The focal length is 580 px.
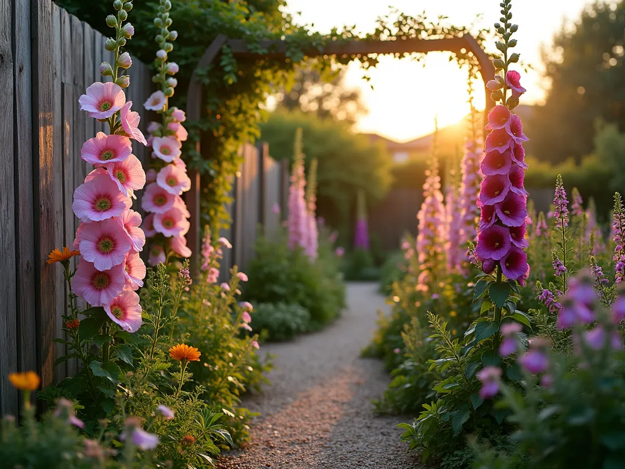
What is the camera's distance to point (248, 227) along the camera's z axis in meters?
7.93

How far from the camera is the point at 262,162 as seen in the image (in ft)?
28.6

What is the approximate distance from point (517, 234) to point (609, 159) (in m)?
14.0

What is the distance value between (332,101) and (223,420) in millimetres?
30363

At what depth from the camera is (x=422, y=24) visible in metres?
4.41

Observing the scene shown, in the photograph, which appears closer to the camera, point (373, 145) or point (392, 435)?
point (392, 435)

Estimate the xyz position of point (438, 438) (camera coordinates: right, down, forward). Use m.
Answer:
(0.62, 1.00, 2.83)

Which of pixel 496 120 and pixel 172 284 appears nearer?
pixel 496 120

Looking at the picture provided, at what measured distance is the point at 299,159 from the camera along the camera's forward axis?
28.7 feet

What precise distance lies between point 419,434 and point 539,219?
1900 millimetres

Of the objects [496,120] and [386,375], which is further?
[386,375]

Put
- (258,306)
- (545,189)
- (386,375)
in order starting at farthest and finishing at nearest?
(545,189) > (258,306) > (386,375)

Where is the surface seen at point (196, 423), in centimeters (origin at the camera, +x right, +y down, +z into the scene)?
(-54, 87, 266)

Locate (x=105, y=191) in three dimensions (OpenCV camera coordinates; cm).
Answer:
(-91, -19, 254)

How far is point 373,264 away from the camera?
16.3 m

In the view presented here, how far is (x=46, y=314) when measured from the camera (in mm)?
2695

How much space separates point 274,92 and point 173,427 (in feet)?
11.2

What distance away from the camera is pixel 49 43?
2740 millimetres

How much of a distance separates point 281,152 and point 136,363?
1240cm

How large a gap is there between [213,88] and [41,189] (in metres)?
2.29

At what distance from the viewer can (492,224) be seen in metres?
2.68

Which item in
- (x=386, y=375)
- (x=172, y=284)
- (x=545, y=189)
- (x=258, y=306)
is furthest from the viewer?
(x=545, y=189)

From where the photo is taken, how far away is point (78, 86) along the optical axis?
10.3 ft
